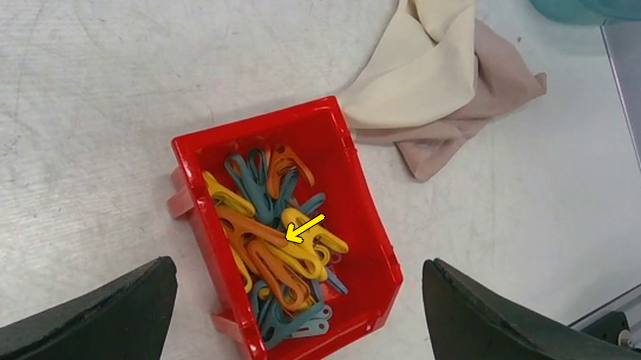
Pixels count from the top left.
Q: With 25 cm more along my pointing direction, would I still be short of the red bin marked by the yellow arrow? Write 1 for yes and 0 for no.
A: 0
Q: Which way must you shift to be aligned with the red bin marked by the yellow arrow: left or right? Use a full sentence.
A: In the photo, the red bin marked by the yellow arrow is found to the left of the gripper.
